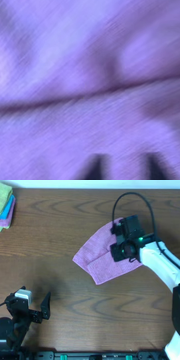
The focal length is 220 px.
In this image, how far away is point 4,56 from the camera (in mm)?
167

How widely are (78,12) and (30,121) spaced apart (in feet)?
0.268

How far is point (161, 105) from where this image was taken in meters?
0.127

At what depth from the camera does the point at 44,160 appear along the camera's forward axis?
158mm

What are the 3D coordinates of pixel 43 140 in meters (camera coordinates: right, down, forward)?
(-0.032, 0.035, 0.157)

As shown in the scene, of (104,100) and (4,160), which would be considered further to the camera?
(4,160)

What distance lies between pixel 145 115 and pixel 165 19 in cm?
6.0

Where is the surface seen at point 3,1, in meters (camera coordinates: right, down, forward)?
(-0.061, -0.064, 0.166)

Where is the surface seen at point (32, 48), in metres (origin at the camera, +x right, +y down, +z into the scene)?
(-0.039, -0.029, 0.159)

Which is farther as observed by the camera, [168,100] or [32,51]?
[32,51]

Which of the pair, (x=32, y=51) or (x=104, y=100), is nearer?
(x=104, y=100)

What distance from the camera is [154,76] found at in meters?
0.126

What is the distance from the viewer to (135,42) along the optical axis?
0.424 feet

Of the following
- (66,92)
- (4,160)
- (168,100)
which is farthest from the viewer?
(4,160)

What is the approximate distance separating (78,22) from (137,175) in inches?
4.16

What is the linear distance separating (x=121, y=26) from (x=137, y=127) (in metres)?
0.063

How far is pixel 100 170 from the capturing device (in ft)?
0.294

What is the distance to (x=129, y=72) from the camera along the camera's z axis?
13.1cm

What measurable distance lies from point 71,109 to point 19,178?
72 mm

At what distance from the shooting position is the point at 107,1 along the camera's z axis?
13.2 cm

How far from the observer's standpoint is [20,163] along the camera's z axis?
168 millimetres

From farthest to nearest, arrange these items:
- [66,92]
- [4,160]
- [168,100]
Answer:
[4,160] → [66,92] → [168,100]
